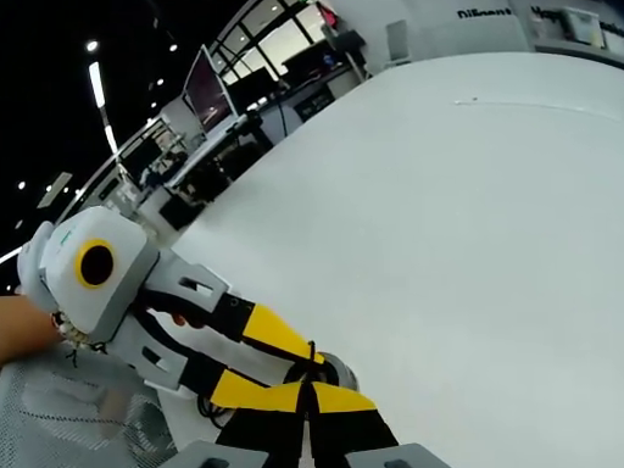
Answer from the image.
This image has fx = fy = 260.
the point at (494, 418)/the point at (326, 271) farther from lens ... the point at (326, 271)
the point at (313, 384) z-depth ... 10 centimeters
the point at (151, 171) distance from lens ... 296 centimeters
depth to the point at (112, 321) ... 12 centimeters
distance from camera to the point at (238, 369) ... 18 centimeters
